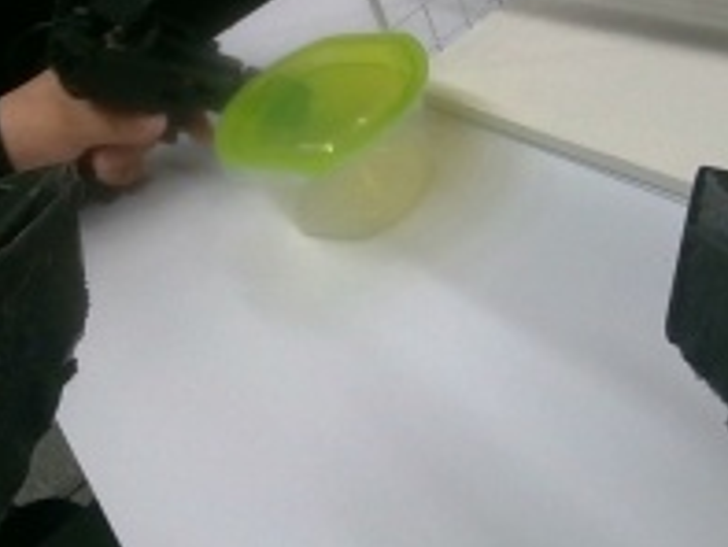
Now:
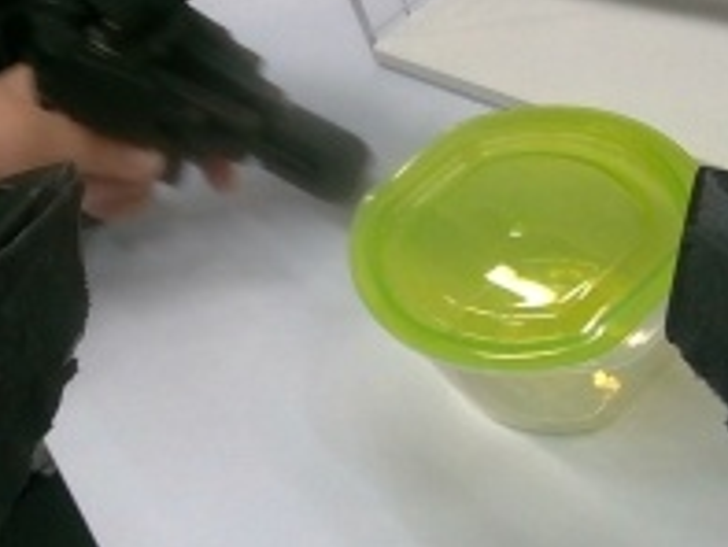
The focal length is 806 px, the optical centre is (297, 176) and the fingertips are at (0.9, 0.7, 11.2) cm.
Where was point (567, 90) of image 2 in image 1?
[595, 126]
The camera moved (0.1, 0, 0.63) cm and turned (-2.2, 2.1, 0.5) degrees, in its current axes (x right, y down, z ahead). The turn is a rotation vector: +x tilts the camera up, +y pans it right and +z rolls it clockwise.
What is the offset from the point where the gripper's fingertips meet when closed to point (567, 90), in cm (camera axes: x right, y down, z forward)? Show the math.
In image 1: (595, 126)
Lens distortion: small
Corrected for the turn = (595, 126) rotated by (2.2, -2.1, -0.5) degrees = (562, 93)
Shift in x = 562 - 567 = -5 px, too small to triangulate
Estimated depth ~ 35.1 cm
Right of the camera = (x - centre x) * depth / focal length = (567 - 297) * 35.1 / 806 = 11.8 cm
Down from the camera = (y - centre y) * depth / focal length = (90 - 176) * 35.1 / 806 = -3.7 cm
Offset = (right, down, depth) - fingertips = (11.8, -3.7, 35.1) - (0.9, 0.7, 11.2) = (10.9, -4.4, 23.9) cm
Is that point where the fingertips would close? no
